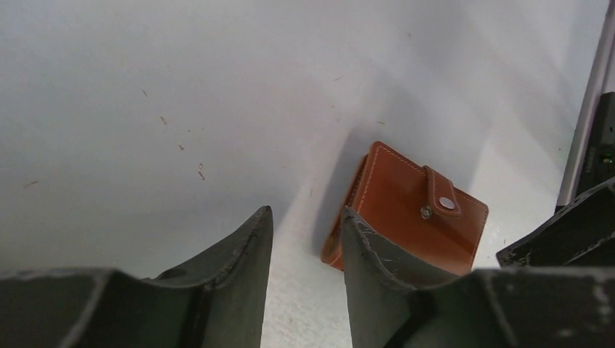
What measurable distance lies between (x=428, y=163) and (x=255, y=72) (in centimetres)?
13.7

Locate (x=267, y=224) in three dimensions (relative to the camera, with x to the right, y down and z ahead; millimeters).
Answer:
(-17, 19, 123)

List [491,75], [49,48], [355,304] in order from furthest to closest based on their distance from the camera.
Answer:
1. [491,75]
2. [49,48]
3. [355,304]

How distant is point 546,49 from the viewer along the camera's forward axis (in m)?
0.315

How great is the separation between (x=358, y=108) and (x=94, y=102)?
14.2cm

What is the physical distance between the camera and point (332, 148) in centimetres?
18.9

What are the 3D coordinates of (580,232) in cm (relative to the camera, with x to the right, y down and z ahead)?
(14.9, 3.1, 16.9)

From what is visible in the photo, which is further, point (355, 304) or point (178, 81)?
point (178, 81)

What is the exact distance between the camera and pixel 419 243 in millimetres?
190

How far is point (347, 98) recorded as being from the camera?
0.197m

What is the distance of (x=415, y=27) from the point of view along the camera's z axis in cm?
23.1

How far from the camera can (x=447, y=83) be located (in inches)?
9.50

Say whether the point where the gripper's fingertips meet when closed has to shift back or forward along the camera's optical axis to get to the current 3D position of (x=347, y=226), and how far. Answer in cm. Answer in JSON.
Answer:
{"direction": "back", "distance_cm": 3.2}

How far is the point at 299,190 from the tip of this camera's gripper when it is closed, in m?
0.029

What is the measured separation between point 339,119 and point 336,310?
11.4cm

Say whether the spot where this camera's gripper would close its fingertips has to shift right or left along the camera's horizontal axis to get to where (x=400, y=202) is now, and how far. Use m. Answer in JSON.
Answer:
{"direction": "right", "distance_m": 0.056}

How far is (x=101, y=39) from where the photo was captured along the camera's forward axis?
0.454 feet

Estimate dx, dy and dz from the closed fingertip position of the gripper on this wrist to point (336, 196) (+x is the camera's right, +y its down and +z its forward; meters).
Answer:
(0.018, -0.005, 0.038)

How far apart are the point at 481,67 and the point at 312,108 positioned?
0.173 m

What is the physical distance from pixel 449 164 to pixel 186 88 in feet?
0.618

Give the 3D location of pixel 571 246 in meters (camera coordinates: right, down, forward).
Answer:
(0.145, 0.040, 0.171)

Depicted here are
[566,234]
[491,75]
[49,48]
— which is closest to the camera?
[49,48]

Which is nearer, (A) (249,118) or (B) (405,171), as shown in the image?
(A) (249,118)

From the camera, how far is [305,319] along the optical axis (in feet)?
0.562

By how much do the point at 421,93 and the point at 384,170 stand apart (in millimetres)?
82

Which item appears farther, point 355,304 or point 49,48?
point 49,48

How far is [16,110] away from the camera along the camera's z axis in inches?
4.85
